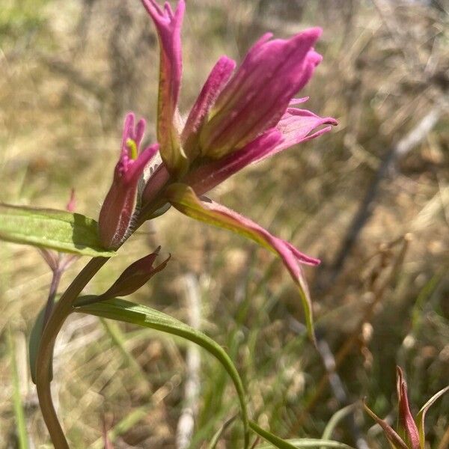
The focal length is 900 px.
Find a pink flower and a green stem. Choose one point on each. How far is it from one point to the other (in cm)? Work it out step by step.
Pink flower: pixel (125, 185), depth ≈ 13.2 cm
Green stem: pixel (49, 346), depth ≈ 14.6 cm
Difference in the image plane ≈ 2.9 cm
Depth difference = 14.6 - 13.2 = 1.4 cm
Straight-line distance = sqrt(difference in the image plane^2 + depth difference^2) = sqrt(2.9^2 + 1.4^2) = 3.2 cm
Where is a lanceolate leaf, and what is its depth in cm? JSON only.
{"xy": [172, 328], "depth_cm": 14.0}
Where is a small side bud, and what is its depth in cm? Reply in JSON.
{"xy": [135, 276], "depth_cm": 14.5}
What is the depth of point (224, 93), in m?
0.134
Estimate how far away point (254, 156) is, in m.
0.135
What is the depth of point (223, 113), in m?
0.133
